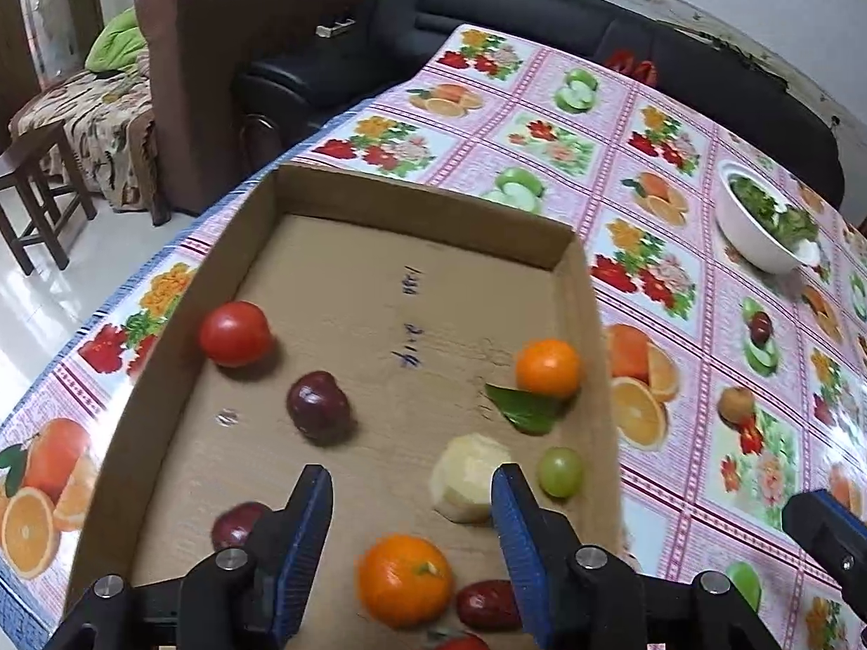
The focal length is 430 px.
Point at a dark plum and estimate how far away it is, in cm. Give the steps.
Position in the image: (320, 405)
Endpoints: (296, 427), (345, 394)
Size in the image = √((345 − 296)² + (427 − 394)²) = 59 px
Actual size ≈ 2.6 cm
Depth = focal length × actual size ÷ size in the image = 430 × 2.6 ÷ 59 = 18.9 cm
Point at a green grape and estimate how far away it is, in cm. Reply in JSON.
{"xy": [561, 472], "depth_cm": 18.8}
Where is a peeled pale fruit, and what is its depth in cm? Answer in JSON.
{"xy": [468, 476], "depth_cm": 16.4}
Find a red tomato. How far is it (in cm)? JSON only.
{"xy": [236, 334], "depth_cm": 19.0}
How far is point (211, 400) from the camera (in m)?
0.199
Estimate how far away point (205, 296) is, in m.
0.207
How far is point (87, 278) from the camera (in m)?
1.232
